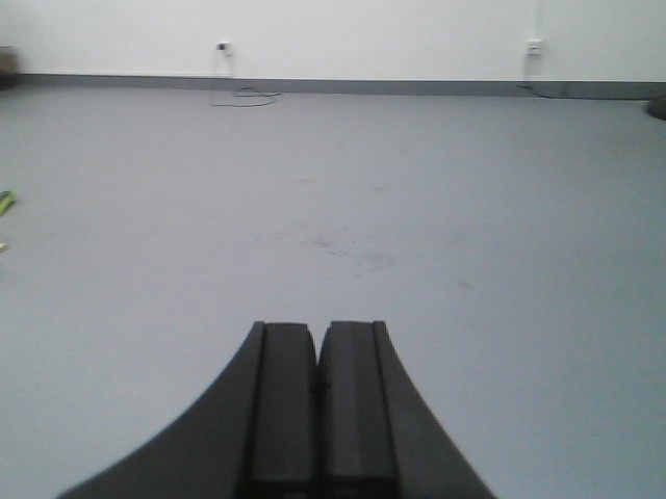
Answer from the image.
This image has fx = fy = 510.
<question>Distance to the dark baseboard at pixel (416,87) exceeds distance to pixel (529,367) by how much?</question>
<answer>2.07 meters.</answer>
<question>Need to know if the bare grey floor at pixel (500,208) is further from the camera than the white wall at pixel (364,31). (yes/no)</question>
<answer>No.</answer>
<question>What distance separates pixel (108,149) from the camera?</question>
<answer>2.94 meters.</answer>
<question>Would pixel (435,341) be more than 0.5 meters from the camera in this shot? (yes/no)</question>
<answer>Yes.</answer>
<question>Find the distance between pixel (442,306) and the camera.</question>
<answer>1.48 meters.</answer>
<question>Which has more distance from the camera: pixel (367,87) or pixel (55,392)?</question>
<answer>Pixel (367,87).</answer>
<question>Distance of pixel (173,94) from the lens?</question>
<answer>3.90 meters.</answer>
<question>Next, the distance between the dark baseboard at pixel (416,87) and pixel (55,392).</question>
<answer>2.74 meters.</answer>
